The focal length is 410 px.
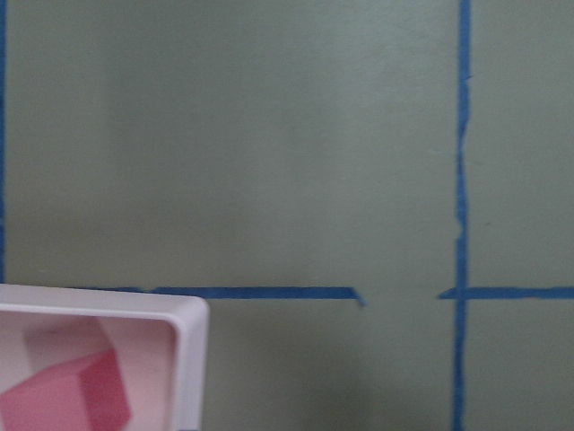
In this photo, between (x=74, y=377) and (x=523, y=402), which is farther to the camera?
(x=523, y=402)

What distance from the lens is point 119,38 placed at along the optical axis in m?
0.360

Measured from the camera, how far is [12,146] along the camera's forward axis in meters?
0.363

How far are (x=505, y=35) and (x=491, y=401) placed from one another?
1.012 ft

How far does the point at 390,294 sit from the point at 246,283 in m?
0.123

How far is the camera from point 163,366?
35.4 centimetres

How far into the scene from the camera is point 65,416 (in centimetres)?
29.3

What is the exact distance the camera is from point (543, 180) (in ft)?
1.139

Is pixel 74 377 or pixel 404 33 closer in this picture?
pixel 74 377

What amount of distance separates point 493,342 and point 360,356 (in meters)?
0.112

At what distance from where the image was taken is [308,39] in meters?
0.355

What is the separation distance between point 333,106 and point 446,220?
0.136 metres

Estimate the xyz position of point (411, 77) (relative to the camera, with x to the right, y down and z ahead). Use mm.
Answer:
(104, -116, 352)

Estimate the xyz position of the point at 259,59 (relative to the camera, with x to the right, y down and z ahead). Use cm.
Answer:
(-2.4, -13.3, 35.6)

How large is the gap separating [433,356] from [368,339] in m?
0.056

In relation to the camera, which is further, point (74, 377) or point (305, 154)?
point (305, 154)

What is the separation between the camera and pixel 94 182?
0.360 m

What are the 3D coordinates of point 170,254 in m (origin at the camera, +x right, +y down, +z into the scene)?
(-0.101, 0.035, 0.357)

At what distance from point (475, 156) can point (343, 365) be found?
208 mm

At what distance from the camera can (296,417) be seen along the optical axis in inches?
13.86

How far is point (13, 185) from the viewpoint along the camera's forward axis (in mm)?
362
